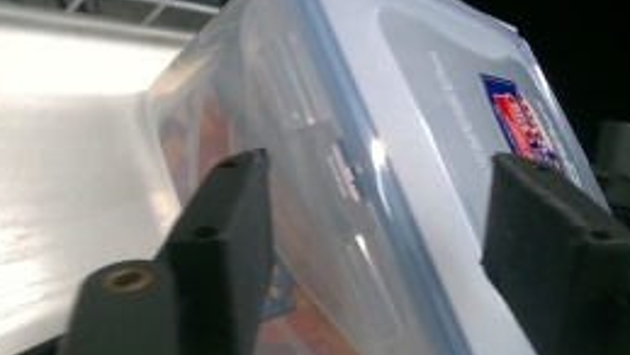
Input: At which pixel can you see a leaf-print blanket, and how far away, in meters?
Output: Not in the image
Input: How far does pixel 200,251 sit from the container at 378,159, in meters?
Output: 0.093 m
